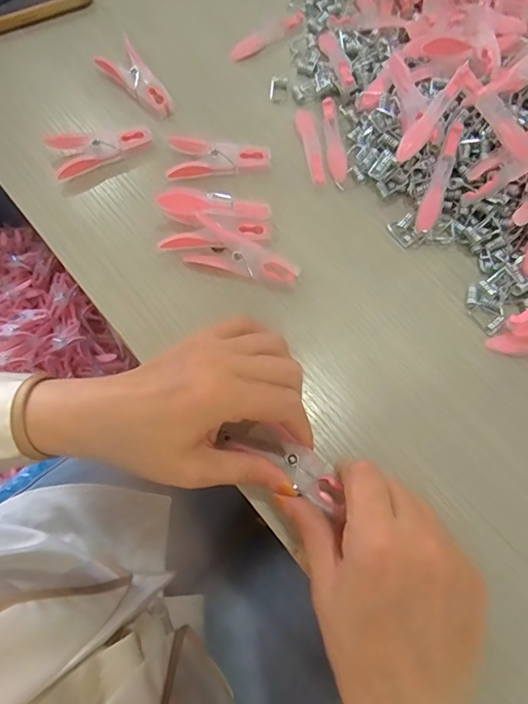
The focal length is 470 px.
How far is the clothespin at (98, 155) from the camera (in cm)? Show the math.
Endpoints: (55, 171), (152, 139)
Real size ≈ 7.8 cm
Apparent size = sqrt((152 - 55)^2 + (171 - 139)^2) = 102 px
Distance = focal length * real size / apparent size = 470 * 7.8 / 102 = 35.9 cm
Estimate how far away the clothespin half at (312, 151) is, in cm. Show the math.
Endpoints: (301, 108), (321, 186)
Real size ≈ 6.4 cm
Apparent size = sqrt((321 - 301)^2 + (186 - 108)^2) = 81 px
Distance = focal length * real size / apparent size = 470 * 6.4 / 81 = 37.1 cm
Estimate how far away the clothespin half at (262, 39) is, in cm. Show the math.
Endpoints: (229, 57), (302, 13)
Real size ≈ 7.6 cm
Apparent size = sqrt((302 - 229)^2 + (57 - 13)^2) = 85 px
Distance = focal length * real size / apparent size = 470 * 7.6 / 85 = 42.0 cm
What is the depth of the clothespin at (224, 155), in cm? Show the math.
Endpoints: (173, 166), (268, 165)
Real size ≈ 7.3 cm
Apparent size = sqrt((268 - 173)^2 + (166 - 165)^2) = 95 px
Distance = focal length * real size / apparent size = 470 * 7.3 / 95 = 36.1 cm
